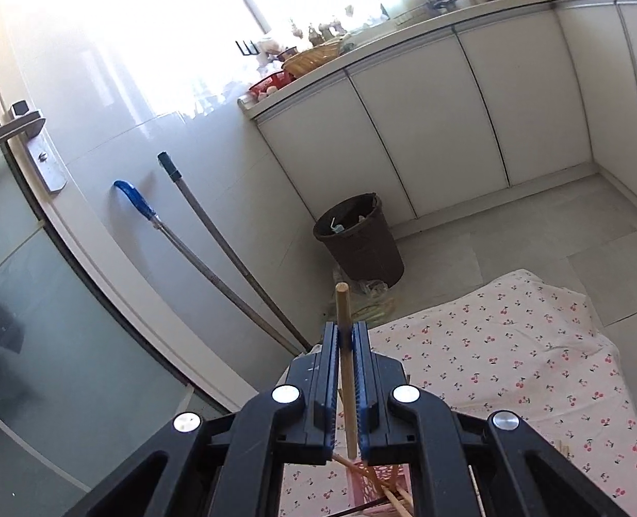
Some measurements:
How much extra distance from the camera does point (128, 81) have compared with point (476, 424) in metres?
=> 0.565
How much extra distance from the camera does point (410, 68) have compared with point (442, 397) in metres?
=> 0.454
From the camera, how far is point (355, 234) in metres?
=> 1.013
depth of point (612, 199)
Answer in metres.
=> 0.781
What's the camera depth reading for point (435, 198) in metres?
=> 1.174
